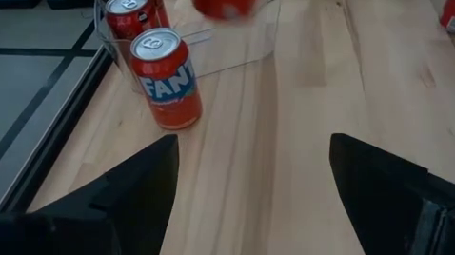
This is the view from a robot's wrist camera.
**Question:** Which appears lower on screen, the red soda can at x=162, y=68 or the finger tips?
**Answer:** the finger tips

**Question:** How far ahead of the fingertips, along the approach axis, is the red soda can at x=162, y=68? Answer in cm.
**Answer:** 21.5cm

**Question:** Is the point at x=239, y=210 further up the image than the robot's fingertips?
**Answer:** no

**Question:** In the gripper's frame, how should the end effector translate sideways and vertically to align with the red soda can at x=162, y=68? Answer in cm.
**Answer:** left 7.4cm, down 2.9cm

